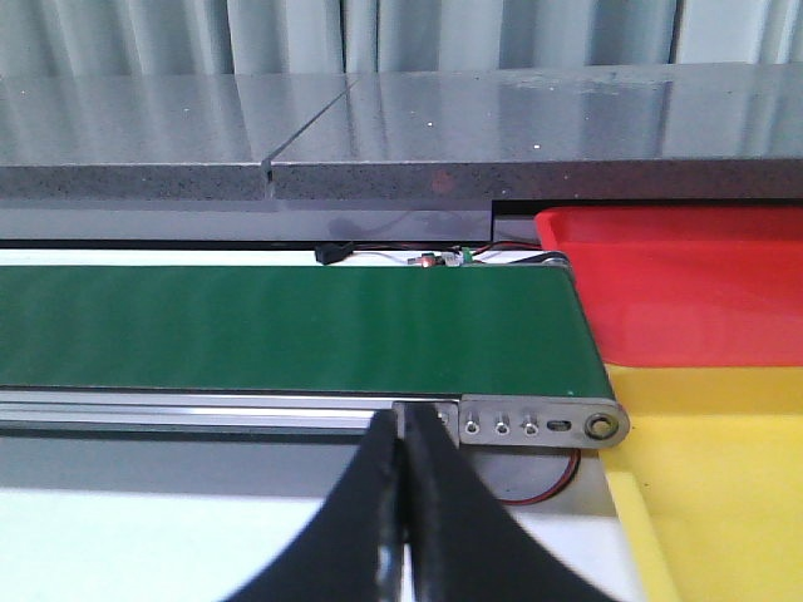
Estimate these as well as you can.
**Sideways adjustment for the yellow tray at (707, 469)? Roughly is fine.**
right 17 cm

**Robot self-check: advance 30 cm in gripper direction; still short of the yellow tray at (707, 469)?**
no

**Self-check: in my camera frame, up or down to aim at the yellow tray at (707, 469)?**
down

